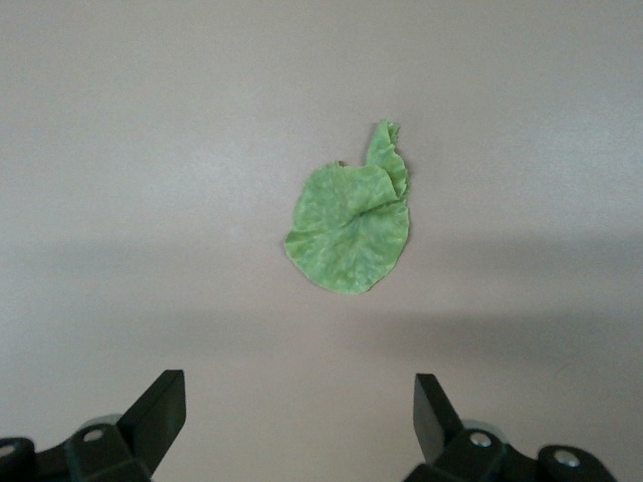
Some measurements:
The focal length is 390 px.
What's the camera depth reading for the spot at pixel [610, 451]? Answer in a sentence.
The spot at pixel [610, 451] sits 0.332 meters from the camera.
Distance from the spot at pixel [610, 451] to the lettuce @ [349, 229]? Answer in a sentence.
The straight-line distance between the lettuce @ [349, 229] and the spot at pixel [610, 451] is 0.294 meters.
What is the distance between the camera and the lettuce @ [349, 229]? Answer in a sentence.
Measured from the camera, the lettuce @ [349, 229] is 0.344 meters away.
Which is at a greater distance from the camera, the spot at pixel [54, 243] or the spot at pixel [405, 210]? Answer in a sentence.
Checking the spot at pixel [54, 243] against the spot at pixel [405, 210], the farther from the camera turns out to be the spot at pixel [54, 243].
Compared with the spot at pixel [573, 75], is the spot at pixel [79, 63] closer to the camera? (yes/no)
No.
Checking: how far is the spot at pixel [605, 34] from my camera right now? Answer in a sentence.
As far as I can tell, the spot at pixel [605, 34] is 0.303 meters from the camera.
